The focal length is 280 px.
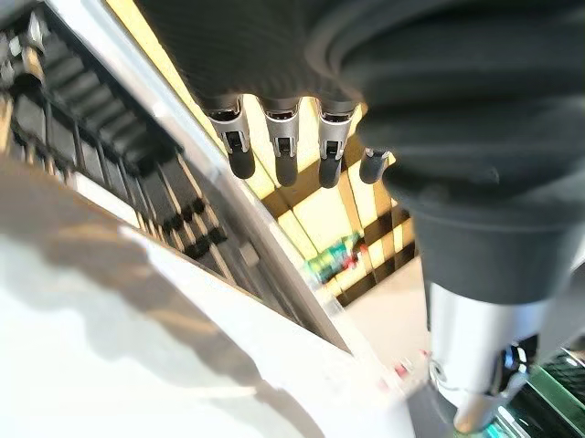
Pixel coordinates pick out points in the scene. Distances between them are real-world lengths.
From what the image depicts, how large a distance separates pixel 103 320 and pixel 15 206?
5.3 centimetres

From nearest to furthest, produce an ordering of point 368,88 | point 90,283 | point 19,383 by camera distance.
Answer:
point 368,88 < point 19,383 < point 90,283

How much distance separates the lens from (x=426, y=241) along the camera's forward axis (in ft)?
0.254

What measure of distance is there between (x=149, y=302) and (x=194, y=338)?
0.113ft

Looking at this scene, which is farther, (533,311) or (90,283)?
(90,283)

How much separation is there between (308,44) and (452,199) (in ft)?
0.147

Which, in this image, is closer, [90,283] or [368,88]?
[368,88]

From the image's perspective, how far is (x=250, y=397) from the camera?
0.187 meters

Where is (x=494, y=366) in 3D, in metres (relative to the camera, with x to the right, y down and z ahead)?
(0.063, 0.042, 0.092)

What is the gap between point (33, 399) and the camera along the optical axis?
86 mm

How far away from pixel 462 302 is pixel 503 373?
1.37 inches

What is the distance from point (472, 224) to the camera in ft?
0.206

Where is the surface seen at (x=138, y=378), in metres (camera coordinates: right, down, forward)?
(-0.068, 0.061, 0.122)

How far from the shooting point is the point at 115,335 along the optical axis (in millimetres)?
120

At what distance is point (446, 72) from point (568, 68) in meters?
0.017

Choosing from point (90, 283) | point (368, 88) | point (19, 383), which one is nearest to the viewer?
point (368, 88)

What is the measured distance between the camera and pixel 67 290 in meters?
0.108

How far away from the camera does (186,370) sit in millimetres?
147

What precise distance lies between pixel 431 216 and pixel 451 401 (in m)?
0.084

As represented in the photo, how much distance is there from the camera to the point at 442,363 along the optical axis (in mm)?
103

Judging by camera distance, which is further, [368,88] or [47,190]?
[47,190]

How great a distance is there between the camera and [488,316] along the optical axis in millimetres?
80

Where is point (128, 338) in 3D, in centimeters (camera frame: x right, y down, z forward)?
(-7.4, 4.5, 12.5)
